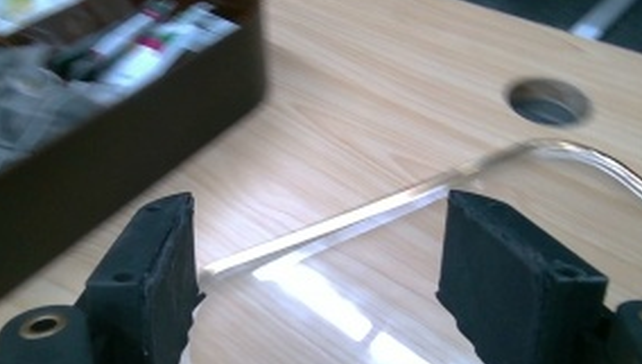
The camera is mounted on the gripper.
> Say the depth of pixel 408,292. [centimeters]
22.5 cm.
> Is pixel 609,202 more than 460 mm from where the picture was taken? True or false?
False.
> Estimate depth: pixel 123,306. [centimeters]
6.6 cm.
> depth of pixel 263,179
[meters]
0.272 m.
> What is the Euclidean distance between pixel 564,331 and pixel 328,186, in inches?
7.8 in.
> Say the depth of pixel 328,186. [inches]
10.6 in.
